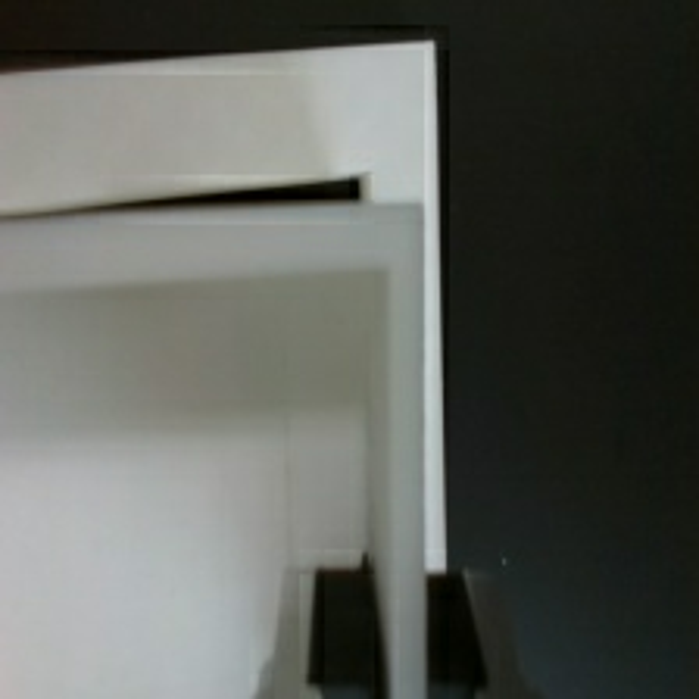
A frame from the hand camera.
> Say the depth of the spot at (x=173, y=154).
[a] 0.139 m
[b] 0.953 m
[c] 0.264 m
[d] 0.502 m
[a]
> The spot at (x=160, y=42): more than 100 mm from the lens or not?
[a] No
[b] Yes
[b]
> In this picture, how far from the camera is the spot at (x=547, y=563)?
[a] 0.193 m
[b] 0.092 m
[a]
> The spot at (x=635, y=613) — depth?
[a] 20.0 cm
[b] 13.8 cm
[a]
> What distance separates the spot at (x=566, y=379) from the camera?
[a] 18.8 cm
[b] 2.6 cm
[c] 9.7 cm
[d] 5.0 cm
[a]
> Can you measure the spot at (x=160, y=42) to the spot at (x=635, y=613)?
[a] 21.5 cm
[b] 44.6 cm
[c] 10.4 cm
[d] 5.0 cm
[a]
